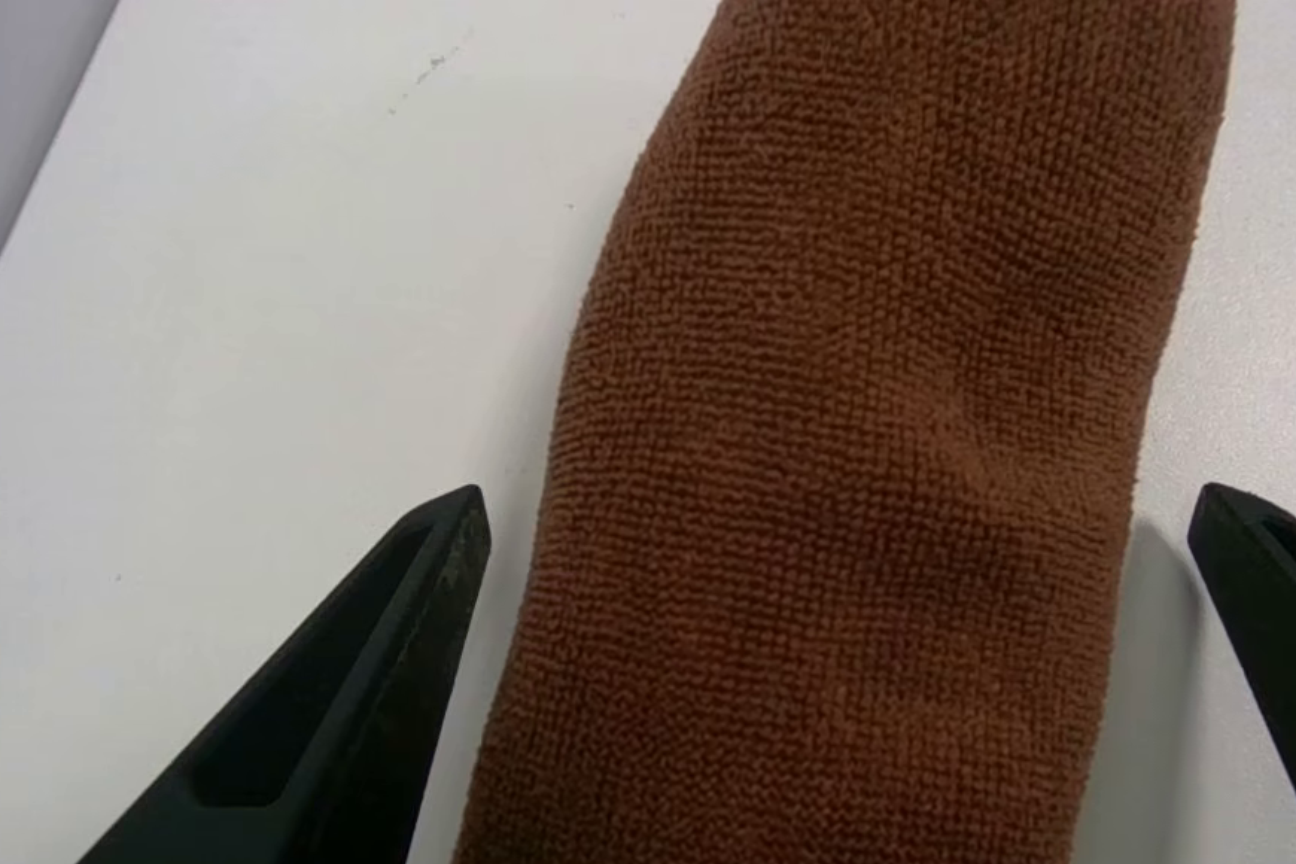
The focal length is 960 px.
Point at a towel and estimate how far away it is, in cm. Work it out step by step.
Pixel: (858, 446)
Endpoints: (549, 475), (1118, 583)
Apparent size = √((1118 - 549)² + (583 - 475)²) = 579 px
True size ≈ 6.3 cm
Distance from the camera = focal length × true size / apparent size = 960 × 6.3 / 579 = 10.4 cm
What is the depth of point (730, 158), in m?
0.102
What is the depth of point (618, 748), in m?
0.097
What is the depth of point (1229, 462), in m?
0.145
